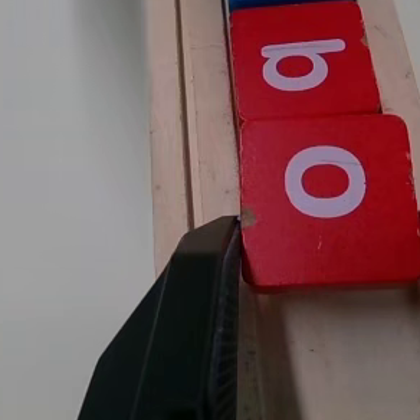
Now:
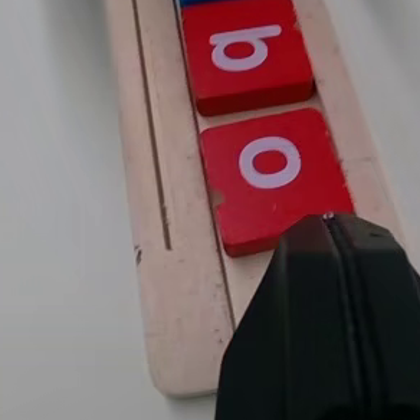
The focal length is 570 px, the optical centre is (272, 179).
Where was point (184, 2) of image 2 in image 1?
[235, 3]
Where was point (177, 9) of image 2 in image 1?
[226, 11]
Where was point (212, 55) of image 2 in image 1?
[262, 69]
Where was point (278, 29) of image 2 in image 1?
[341, 44]
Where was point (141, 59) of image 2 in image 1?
[180, 68]
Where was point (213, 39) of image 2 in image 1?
[265, 50]
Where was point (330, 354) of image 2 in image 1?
on the gripper
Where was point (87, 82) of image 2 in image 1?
[117, 88]
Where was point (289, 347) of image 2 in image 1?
on the gripper
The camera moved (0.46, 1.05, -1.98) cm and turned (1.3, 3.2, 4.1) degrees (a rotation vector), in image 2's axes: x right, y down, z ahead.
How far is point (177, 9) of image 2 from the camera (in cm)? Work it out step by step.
In image 1: (226, 11)
Lens distortion: small
Without the rotation = (226, 11) rotated by (-1.3, -3.2, -4.1) degrees = (183, 29)
Shift in y = 29 - 9 = 20 px
Pixels from centre = 29 - 179 = -150 px
Depth = (focal length · move down - pixels from centre · move ahead) / shift = (570 · 1.05 - (-150) · (-1.98)) / 20 = (598.5 - 297) / 20 = 301.5 / 20 = 15.1 cm
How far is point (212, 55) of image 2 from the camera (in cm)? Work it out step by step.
In image 1: (262, 69)
Lens distortion: small
Without the rotation = (262, 69) rotated by (-1.3, -3.2, -4.1) degrees = (223, 84)
Shift in y = 84 - 55 = 29 px
Pixels from centre = 84 - 179 = -95 px
Depth = (focal length · move down - pixels from centre · move ahead) / shift = (570 · 1.05 - (-95) · (-1.98)) / 29 = (598.5 - 188.1) / 29 = 410.4 / 29 = 14.2 cm
